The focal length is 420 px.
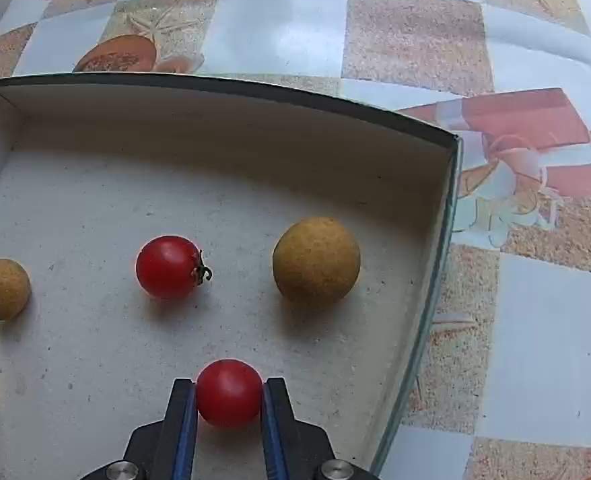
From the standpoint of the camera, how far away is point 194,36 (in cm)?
18.2

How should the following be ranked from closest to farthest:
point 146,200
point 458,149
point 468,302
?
point 458,149 < point 468,302 < point 146,200

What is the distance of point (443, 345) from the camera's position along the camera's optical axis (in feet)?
0.42

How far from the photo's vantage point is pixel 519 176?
14.3 centimetres

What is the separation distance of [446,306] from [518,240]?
3.8 centimetres

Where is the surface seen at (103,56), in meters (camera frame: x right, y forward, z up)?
(-0.097, 0.189, 0.101)

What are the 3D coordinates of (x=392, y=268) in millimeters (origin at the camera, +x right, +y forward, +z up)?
(33, 137, -9)

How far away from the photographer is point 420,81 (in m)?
0.16

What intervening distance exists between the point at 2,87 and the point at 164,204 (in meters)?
0.11

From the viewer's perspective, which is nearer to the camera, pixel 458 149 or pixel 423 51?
pixel 458 149

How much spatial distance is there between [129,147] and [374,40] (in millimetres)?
117

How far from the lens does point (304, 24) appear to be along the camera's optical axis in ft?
0.57

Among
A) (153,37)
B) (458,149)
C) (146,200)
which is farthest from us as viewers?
(153,37)

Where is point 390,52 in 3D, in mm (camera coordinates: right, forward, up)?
(44, 165, 82)

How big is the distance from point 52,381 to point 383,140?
0.496 ft

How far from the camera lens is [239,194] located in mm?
150

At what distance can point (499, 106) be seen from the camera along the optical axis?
0.15 m

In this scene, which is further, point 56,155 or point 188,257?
point 56,155

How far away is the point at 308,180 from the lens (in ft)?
0.49

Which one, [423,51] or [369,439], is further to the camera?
[423,51]

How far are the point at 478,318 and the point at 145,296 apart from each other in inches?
4.68

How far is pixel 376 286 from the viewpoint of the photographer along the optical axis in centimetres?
13.6

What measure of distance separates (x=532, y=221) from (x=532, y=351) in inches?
1.83
